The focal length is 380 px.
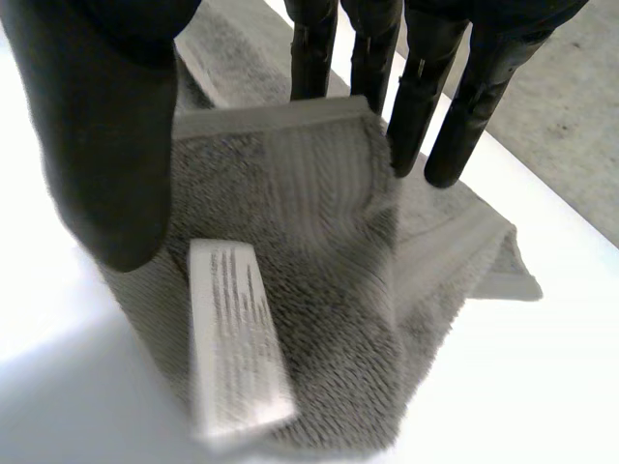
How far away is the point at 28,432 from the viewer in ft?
0.543

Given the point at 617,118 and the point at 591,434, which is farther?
the point at 617,118

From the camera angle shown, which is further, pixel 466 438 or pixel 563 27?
pixel 563 27

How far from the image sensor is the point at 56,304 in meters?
0.197

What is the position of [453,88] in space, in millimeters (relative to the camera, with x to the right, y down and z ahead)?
(261, -250, 674)

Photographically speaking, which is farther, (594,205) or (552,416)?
(594,205)

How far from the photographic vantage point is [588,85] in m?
0.559

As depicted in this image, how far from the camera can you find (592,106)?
1.846 feet

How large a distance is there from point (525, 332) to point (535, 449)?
0.105 m

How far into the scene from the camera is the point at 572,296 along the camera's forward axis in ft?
1.406

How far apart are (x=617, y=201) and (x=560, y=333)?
324 millimetres

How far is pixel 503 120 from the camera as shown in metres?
0.640

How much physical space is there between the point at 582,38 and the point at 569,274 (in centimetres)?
35.7

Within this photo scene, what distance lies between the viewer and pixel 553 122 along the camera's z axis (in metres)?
0.597

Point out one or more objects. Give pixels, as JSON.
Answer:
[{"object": "white printed care label", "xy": [238, 338]}]

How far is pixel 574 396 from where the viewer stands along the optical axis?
33.7 centimetres

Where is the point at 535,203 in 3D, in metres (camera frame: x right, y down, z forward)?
(0.329, -0.036, 0.542)
